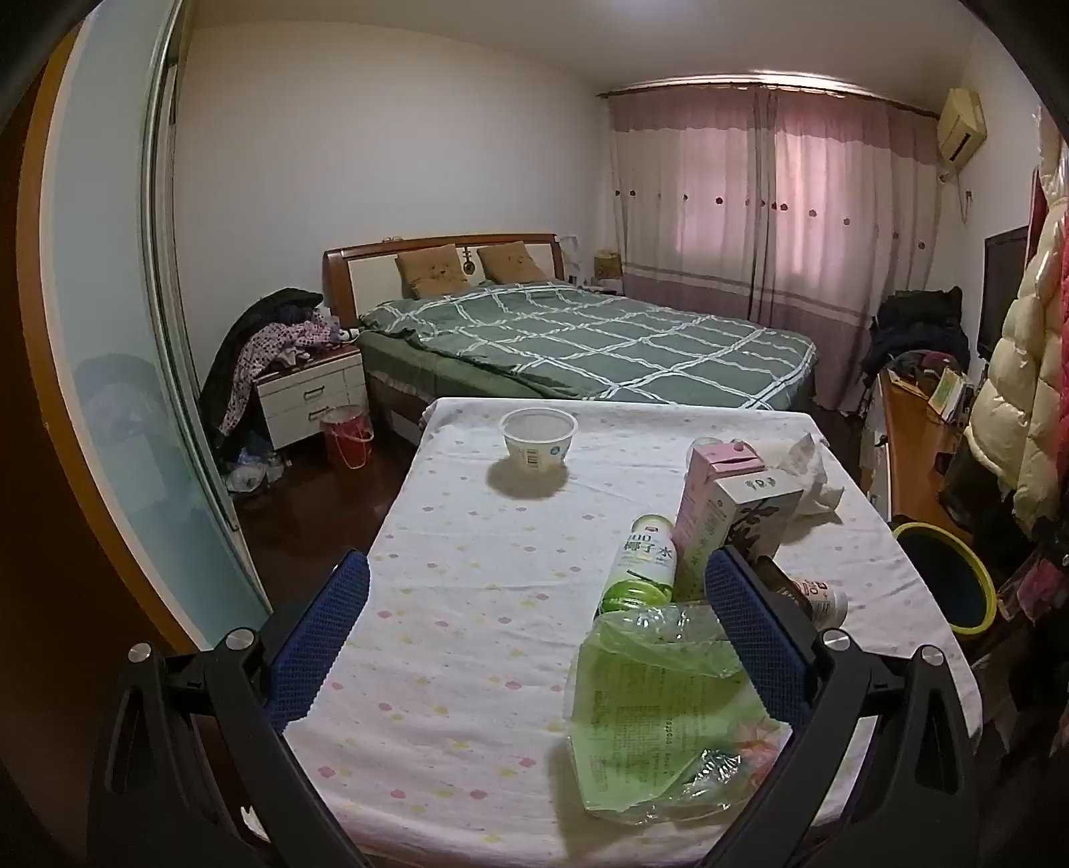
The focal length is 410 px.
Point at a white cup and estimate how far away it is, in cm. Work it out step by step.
Position in the image: (543, 447)
Edge pixels: (505, 439), (571, 439)
Size in pixels = 571 - 505 = 66 px
True size ~ 7.6 cm
Depth = focal length * true size / size in pixels = 410 * 7.6 / 66 = 47.2 cm
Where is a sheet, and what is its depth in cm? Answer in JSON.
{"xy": [569, 342], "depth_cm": 173.8}
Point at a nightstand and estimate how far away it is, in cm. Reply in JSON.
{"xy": [294, 399], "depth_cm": 178.3}
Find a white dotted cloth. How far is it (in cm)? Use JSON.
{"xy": [432, 742], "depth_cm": 21.0}
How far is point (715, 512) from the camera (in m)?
0.269
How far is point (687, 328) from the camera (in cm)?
203.7
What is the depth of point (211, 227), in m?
1.474
